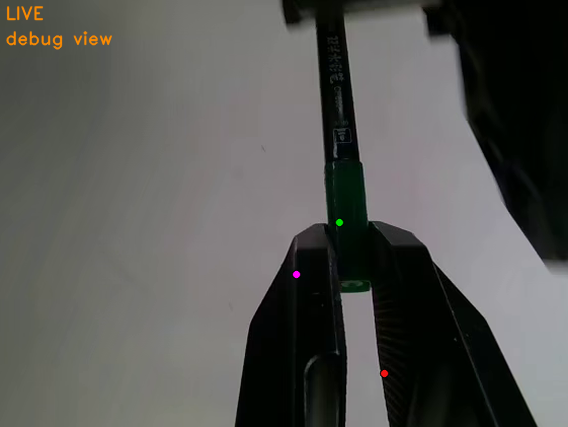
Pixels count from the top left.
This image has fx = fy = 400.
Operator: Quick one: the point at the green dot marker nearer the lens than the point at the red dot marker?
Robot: No
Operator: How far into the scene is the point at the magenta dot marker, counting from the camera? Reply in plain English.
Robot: Roughly 7.2cm from the viewpoint.
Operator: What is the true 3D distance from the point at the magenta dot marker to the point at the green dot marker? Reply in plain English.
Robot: About 3.0cm, straight-line.
